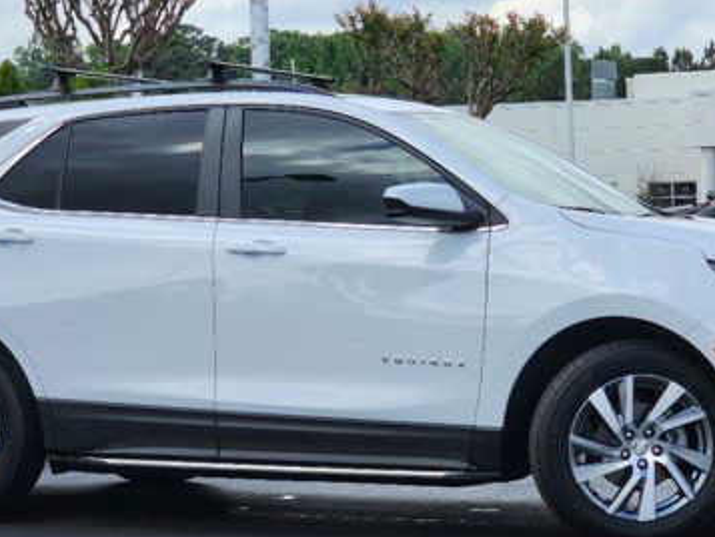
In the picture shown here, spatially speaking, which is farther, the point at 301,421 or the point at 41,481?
the point at 41,481

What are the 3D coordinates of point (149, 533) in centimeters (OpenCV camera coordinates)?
(-90, 115, 928)

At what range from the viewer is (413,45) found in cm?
6542

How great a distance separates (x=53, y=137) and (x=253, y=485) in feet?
7.51

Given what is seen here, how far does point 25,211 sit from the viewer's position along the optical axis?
9.48 m

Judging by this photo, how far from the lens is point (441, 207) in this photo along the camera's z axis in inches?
336

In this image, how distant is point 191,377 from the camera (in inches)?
353

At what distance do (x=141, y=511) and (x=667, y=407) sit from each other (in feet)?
9.35

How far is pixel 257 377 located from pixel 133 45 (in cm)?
3042

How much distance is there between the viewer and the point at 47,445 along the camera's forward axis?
9.31 m

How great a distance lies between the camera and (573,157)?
3053 inches

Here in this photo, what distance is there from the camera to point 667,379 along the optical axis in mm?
8295

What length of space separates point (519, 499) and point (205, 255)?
2.17 m

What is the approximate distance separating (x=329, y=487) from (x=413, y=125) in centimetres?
256

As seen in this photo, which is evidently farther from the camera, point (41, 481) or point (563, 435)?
point (41, 481)

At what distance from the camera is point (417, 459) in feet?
28.3

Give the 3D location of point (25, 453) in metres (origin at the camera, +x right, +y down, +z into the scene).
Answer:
(-1.44, 0.80, 9.29)

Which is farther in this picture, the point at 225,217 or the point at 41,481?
the point at 41,481

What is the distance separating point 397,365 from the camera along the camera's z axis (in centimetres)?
862

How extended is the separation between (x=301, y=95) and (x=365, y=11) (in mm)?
56492

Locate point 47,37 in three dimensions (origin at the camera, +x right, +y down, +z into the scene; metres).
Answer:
(-5.72, -4.26, 39.65)
